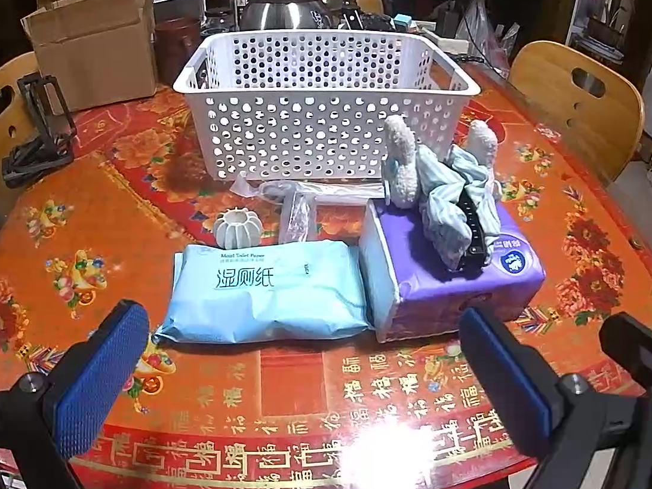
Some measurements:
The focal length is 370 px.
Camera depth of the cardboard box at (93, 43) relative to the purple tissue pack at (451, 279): farther.
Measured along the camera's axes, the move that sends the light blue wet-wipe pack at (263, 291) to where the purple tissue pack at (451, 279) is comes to 0.12 metres right, 0.01 metres up and 0.03 metres back.
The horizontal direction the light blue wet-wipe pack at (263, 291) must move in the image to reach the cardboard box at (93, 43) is left.
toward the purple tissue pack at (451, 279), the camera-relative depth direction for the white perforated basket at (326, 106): closer
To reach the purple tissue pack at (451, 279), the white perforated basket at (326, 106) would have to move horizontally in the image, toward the right.
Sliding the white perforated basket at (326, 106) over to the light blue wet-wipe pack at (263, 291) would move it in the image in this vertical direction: down.
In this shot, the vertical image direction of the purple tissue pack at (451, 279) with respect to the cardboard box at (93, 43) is down.
